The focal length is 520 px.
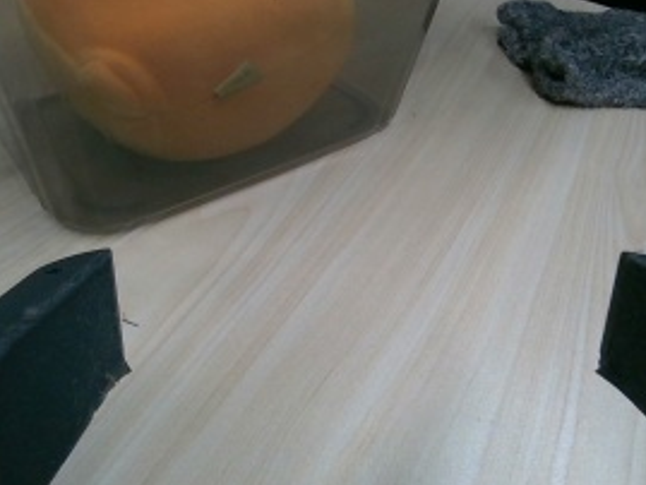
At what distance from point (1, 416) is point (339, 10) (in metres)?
0.19

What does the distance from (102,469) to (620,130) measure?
0.35 m

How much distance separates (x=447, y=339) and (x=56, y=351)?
0.520 feet

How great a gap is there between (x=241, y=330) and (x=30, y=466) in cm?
12.8

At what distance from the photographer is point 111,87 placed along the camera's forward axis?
170 millimetres

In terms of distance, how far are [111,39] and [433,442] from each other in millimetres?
165

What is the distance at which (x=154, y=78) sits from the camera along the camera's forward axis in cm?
17.7

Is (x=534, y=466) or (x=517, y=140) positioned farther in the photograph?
(x=517, y=140)

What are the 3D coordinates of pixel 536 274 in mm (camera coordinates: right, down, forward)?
(95, 14, 233)

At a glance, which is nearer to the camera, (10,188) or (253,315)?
(253,315)

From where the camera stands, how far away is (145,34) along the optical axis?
0.534ft

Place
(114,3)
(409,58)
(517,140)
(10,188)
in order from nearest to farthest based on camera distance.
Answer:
(114,3), (10,188), (409,58), (517,140)

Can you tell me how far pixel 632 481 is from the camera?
17.2 cm

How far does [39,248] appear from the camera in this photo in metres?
0.21

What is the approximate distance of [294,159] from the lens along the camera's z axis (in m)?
0.26

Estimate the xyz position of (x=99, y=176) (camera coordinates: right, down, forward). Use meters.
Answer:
(-0.085, -0.025, 0.195)

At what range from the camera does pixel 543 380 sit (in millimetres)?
195

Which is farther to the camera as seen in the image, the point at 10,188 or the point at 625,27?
the point at 625,27

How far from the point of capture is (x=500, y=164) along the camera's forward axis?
29.2 centimetres

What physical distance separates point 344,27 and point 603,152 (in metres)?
0.19

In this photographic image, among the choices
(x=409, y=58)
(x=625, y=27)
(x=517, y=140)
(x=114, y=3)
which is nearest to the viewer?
(x=114, y=3)

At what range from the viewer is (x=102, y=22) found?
152mm

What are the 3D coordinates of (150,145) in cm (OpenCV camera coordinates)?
(-6.6, -3.7, 19.7)
